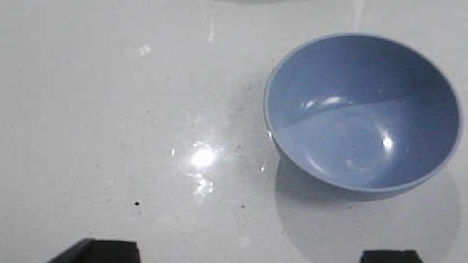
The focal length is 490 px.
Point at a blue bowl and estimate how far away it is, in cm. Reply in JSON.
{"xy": [363, 114], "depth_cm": 39.2}
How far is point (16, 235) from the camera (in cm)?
34.9
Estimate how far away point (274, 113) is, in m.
0.358
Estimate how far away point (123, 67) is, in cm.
42.5
